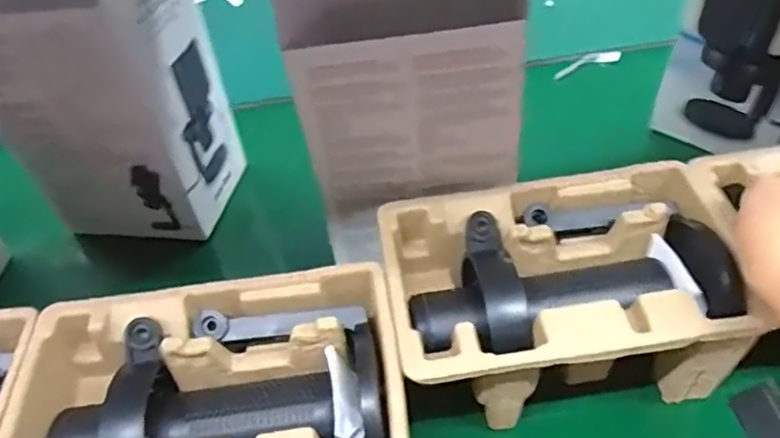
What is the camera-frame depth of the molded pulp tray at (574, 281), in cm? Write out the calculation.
Edges: (395, 328), (741, 275)
True size across the view ≈ 24.8 cm
Size in the image = √((741 − 395)² + (328 − 275)²) = 350 px
Focal length ≈ 610 px
Depth = focal length × true size / size in the image = 610 × 24.8 / 350 = 43.2 cm
